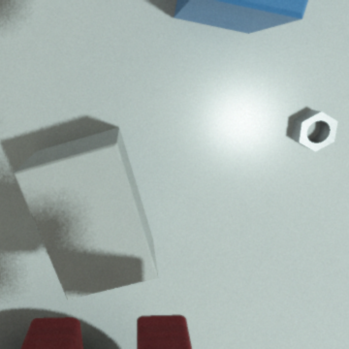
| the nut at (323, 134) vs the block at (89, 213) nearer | The block |
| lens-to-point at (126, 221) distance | 10.6 cm |
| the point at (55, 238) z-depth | 10.4 cm |
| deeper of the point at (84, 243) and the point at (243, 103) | The point at (243, 103) |
